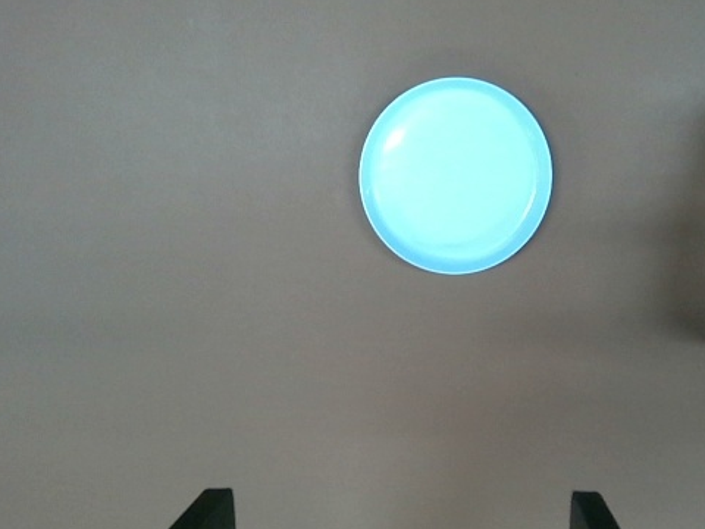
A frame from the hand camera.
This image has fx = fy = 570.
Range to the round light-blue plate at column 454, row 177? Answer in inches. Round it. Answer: about 22 inches
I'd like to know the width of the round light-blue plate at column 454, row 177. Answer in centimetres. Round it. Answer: about 18 centimetres
